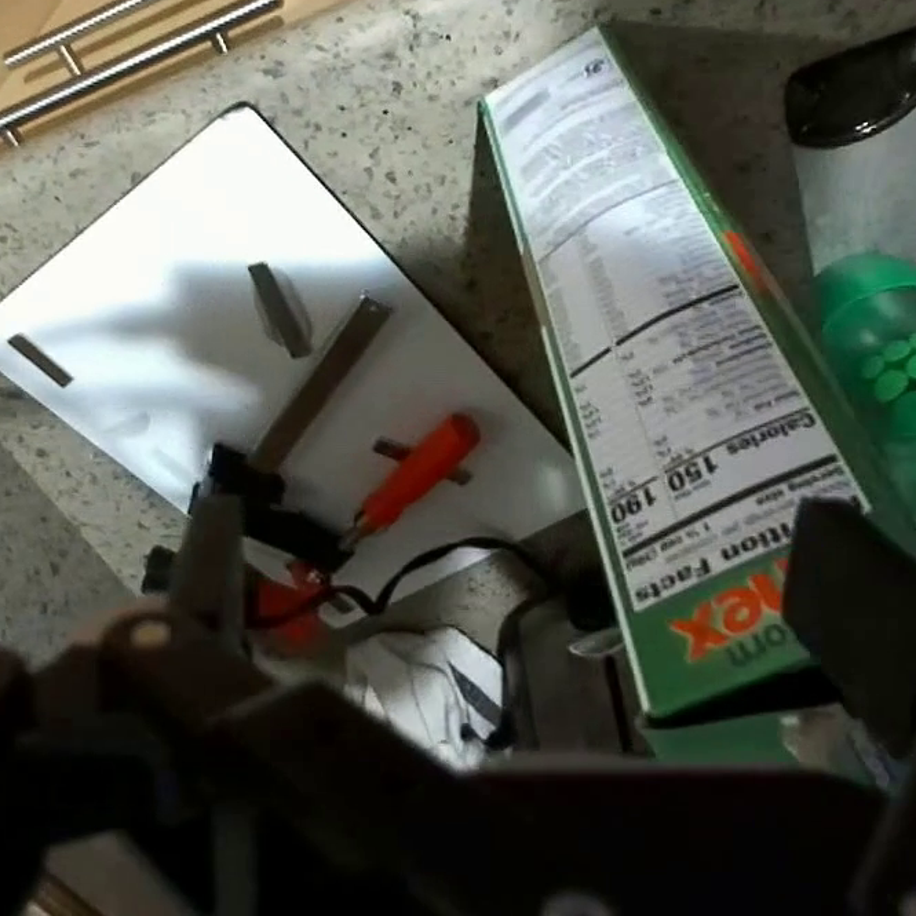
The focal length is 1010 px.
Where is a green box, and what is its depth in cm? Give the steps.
Pixel: (708, 418)
Endpoints: (568, 423), (818, 357)
Size in pixels = √((818 - 568)² + (423 - 357)²) = 259 px
Actual size ≈ 6.0 cm
Distance = focal length × actual size / size in pixels = 1010 × 6.0 / 259 = 23.4 cm
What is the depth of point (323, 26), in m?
0.418
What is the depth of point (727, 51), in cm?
40.8
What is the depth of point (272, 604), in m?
0.600
